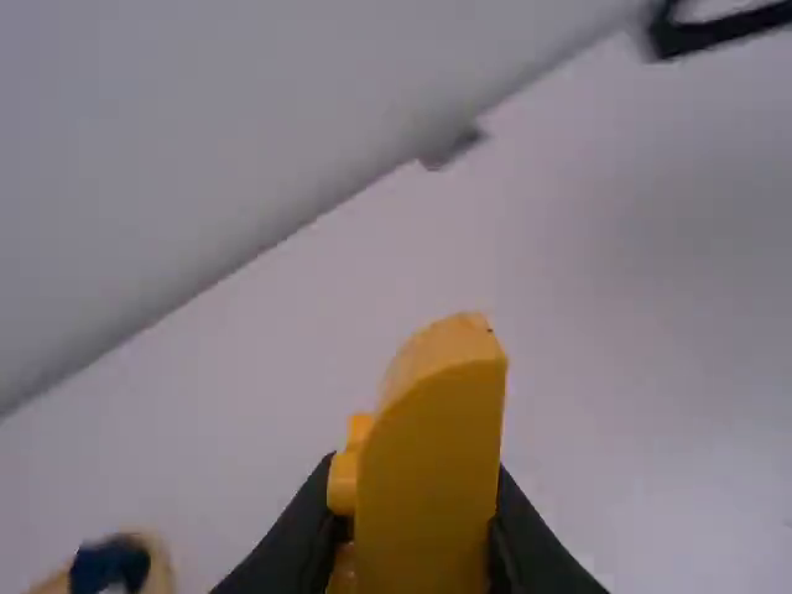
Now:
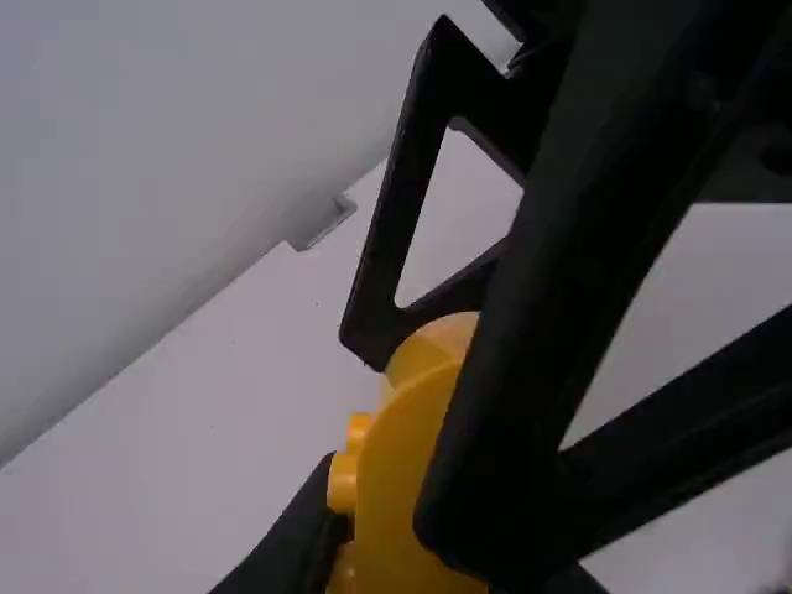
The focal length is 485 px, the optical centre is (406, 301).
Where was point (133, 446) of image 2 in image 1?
[267, 332]
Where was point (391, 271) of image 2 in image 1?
moved
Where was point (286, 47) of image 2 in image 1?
out of view
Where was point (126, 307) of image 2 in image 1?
[261, 210]
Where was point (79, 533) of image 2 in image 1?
[226, 397]
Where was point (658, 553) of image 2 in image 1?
[746, 478]
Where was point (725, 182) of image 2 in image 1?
moved
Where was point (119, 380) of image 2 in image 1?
[250, 274]
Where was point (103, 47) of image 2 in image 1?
out of view
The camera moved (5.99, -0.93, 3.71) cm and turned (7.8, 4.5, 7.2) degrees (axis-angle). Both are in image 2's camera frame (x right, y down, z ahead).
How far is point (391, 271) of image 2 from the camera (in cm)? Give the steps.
Match in image 1: it moved, so can't triangulate
Depth ≈ 11.6 cm
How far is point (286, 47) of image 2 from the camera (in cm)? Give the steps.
Match in image 1: out of view, so can't triangulate
Depth ≈ 37.7 cm
